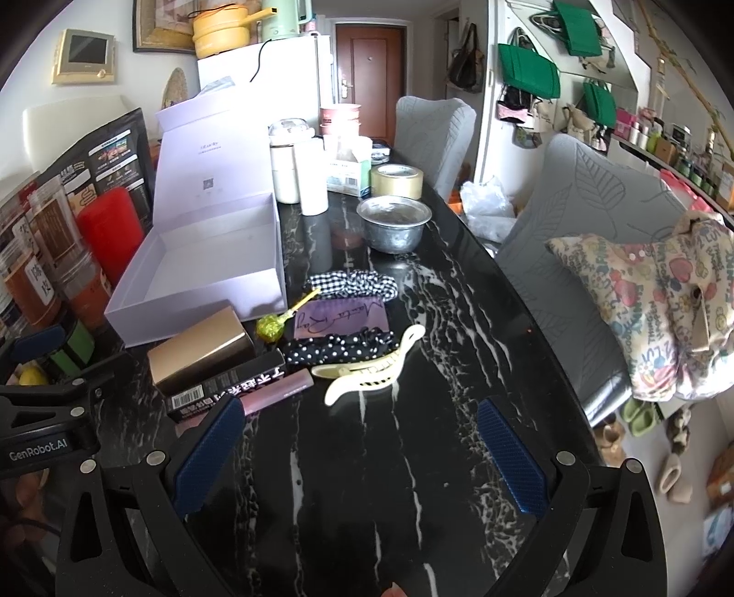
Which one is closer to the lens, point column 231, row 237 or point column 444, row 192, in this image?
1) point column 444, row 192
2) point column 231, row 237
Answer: 2
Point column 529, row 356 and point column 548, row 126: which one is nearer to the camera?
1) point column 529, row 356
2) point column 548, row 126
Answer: 1
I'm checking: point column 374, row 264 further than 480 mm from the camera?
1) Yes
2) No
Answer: 2
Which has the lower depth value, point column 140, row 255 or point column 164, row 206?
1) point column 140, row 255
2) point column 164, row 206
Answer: 1
